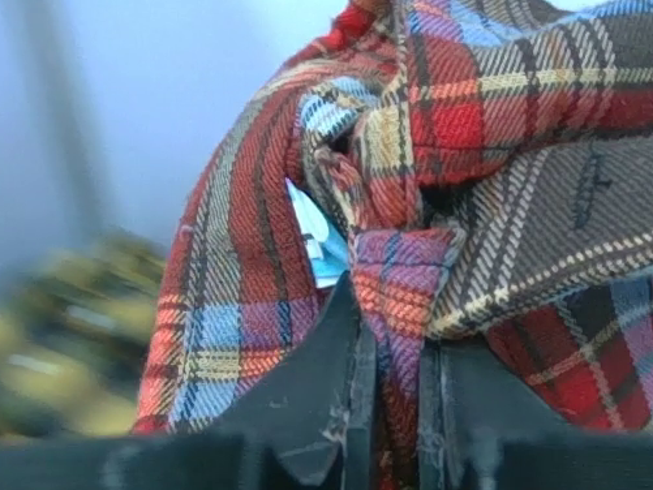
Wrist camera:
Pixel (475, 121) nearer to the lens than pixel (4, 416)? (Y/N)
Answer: Y
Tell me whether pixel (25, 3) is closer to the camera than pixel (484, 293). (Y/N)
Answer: N
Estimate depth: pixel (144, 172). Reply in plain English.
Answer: From the lens, pixel (144, 172) is about 92.4cm away.
